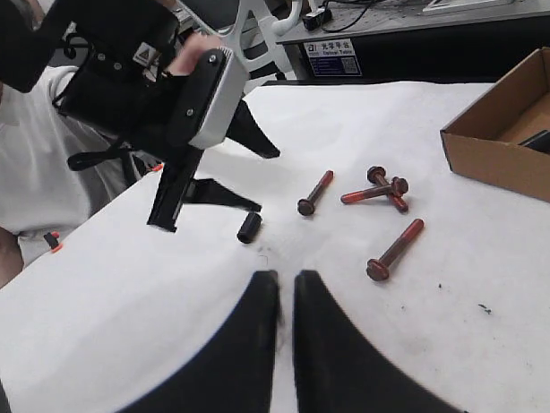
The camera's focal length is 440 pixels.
Depth reading at the spot at (224, 403)?
A: 3.2 centimetres
B: 6.4 centimetres
Answer:
B: 6.4 centimetres
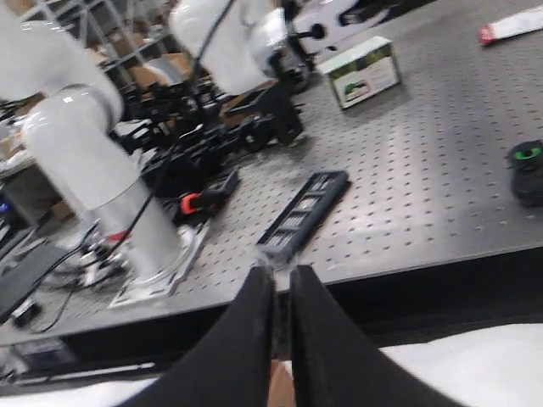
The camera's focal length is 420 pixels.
Depth reading at the spot at (335, 137)?
A: 49.3 centimetres
B: 83.7 centimetres
C: 141.9 centimetres
Answer:
B: 83.7 centimetres
